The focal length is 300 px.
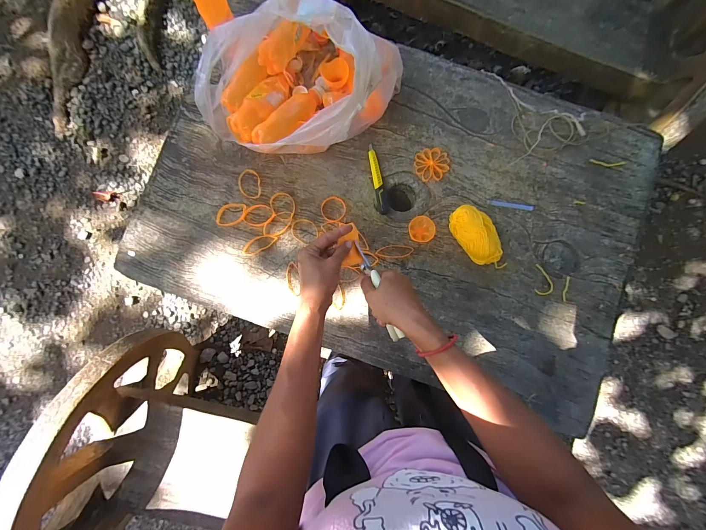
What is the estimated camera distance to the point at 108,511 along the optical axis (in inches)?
31.76

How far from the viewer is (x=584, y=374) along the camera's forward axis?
0.551m

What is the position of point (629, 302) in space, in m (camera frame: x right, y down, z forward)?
(1.192, 0.161, 1.295)

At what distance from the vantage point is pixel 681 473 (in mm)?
1254

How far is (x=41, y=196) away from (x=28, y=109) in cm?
39.9

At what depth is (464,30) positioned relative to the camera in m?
0.900

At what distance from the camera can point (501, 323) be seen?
0.557m

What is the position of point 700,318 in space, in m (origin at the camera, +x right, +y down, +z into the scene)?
(1.489, 0.229, 1.286)

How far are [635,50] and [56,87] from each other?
216.9cm

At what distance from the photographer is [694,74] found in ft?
2.445

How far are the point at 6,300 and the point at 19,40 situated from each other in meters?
1.141

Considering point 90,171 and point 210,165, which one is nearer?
point 210,165

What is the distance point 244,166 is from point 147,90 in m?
1.180

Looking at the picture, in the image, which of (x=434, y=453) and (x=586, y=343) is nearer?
(x=434, y=453)

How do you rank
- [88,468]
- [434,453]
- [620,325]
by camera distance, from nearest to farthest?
[434,453], [88,468], [620,325]

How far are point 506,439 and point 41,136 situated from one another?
2005 millimetres

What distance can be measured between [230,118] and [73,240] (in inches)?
51.00

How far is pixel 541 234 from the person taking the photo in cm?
57.2

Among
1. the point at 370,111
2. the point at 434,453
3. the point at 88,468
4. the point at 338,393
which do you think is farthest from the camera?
the point at 88,468

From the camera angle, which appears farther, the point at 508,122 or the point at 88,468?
the point at 88,468

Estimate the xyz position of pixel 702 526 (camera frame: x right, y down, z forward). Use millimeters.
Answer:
(1443, 1080, 1238)

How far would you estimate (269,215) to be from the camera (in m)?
0.565

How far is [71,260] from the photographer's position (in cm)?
132.4
